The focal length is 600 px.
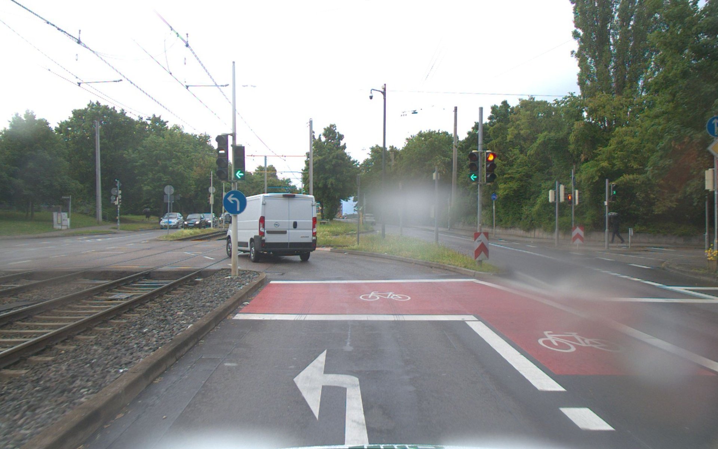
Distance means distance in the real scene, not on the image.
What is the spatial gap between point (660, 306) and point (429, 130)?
6619cm

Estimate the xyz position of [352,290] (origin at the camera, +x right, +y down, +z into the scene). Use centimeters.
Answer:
(-26, 139, 1258)

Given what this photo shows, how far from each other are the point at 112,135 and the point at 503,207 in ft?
153

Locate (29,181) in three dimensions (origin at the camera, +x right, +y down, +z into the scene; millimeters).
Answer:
(-30042, -3397, 54144)

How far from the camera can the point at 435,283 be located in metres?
14.0

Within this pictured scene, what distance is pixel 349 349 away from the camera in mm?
7154

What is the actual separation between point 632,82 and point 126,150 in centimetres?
5432

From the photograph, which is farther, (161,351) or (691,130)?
(691,130)

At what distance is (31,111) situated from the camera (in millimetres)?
60206

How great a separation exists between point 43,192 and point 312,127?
26151 mm

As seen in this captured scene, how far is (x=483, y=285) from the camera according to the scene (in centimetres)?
1359

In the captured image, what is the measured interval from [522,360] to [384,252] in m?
15.7

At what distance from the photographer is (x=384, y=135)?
3172 centimetres

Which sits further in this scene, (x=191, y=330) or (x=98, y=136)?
(x=98, y=136)

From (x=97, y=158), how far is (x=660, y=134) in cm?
5624

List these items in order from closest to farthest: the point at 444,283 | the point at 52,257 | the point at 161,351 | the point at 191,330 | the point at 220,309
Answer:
the point at 161,351
the point at 191,330
the point at 220,309
the point at 444,283
the point at 52,257

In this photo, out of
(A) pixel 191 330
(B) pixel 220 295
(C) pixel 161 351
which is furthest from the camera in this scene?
(B) pixel 220 295

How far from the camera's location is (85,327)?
9175 millimetres

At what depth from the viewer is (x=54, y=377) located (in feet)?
19.9

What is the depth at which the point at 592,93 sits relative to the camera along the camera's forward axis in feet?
135

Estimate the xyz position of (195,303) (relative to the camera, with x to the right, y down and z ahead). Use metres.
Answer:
(-2.88, 1.34, 10.28)

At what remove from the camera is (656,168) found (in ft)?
65.8

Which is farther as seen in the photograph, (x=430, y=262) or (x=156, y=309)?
(x=430, y=262)
